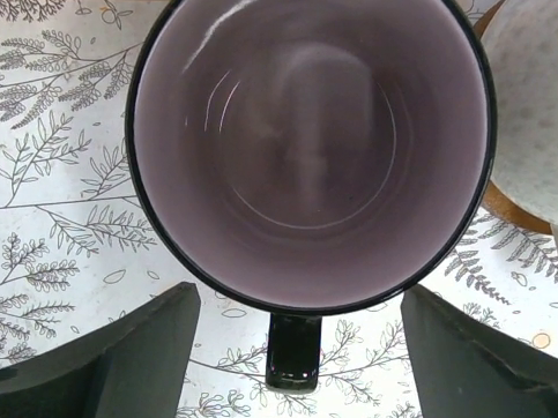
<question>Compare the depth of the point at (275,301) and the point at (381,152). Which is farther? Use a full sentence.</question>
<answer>Depth comparison of the point at (275,301) and the point at (381,152): the farther is the point at (381,152).</answer>
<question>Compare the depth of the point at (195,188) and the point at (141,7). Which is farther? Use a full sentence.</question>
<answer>Depth comparison of the point at (195,188) and the point at (141,7): the farther is the point at (141,7).</answer>
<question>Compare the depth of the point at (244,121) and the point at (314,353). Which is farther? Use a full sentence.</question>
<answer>Depth comparison of the point at (244,121) and the point at (314,353): the farther is the point at (244,121).</answer>
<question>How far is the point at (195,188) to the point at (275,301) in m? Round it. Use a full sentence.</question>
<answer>The vector from the point at (195,188) to the point at (275,301) has a length of 0.04 metres.</answer>
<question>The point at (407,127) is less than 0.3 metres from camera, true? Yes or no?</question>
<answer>yes</answer>
